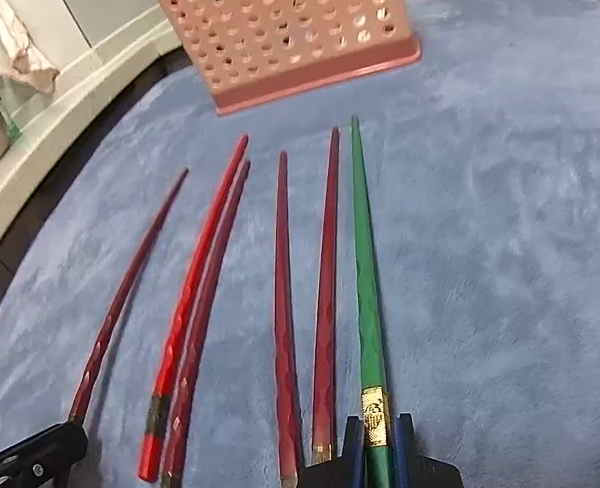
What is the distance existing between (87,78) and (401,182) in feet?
2.764

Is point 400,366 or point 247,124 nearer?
point 400,366

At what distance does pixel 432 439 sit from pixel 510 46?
1.003ft

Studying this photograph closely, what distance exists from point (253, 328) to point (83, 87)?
728 mm

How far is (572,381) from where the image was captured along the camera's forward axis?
0.111 meters

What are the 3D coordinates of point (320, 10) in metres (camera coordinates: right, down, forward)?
(0.007, -0.180, 0.290)

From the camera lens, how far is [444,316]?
0.149 metres

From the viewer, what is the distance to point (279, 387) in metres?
0.153

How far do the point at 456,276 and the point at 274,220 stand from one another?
0.107m

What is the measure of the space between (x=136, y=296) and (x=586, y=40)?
383 mm

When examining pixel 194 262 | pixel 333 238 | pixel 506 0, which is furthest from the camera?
pixel 506 0

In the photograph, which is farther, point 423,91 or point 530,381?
point 423,91

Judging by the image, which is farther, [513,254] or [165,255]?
[165,255]

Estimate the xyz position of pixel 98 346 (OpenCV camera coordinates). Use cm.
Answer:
(-11.8, 5.2, 21.9)

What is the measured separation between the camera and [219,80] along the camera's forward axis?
357 millimetres

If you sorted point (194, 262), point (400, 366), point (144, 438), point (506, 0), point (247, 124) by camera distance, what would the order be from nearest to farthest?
point (400, 366) < point (144, 438) < point (194, 262) < point (247, 124) < point (506, 0)

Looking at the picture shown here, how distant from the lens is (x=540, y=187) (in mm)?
173

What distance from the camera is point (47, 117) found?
0.687 meters

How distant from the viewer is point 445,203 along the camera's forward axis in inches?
7.43

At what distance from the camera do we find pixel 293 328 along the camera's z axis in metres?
0.174

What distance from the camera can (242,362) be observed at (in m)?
0.174

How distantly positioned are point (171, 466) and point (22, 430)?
0.496 feet

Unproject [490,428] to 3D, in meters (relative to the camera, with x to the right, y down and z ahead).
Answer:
(0.059, 0.057, 0.113)
